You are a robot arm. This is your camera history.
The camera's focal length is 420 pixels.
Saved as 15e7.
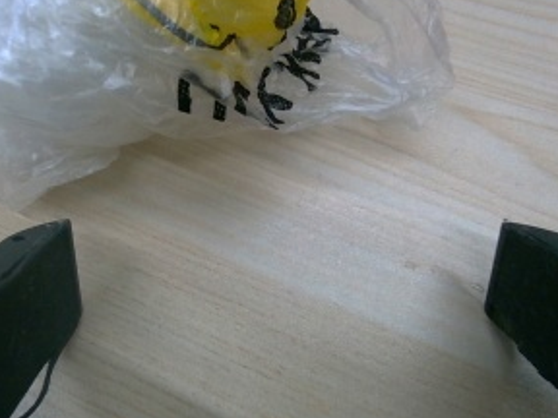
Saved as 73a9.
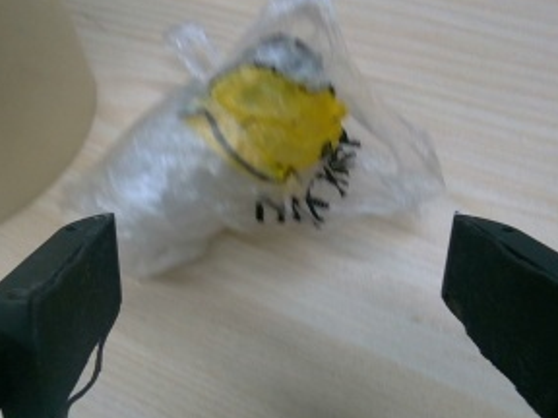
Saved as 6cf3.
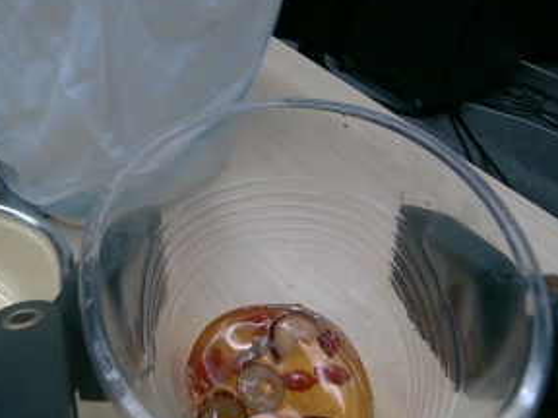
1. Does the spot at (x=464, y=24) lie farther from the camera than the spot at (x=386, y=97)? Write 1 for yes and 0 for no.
0
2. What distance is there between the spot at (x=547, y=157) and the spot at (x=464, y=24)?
About 0.603 metres.
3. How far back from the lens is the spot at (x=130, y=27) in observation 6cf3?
About 0.196 metres.
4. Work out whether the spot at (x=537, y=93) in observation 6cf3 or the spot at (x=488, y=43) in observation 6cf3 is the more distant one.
The spot at (x=537, y=93) in observation 6cf3.
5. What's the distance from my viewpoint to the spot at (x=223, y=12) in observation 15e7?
About 0.083 metres.
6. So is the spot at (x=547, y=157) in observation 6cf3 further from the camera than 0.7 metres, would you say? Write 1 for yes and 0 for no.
1
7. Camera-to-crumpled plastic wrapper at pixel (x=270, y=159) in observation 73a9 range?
About 0.125 metres.
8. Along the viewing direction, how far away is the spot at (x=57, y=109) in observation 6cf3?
About 0.207 metres.
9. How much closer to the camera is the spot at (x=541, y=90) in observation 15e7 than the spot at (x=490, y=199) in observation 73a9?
0.036 metres.
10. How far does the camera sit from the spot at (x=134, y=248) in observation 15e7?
About 0.101 metres.
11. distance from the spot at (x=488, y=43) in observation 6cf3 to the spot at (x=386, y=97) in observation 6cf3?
About 0.400 metres.
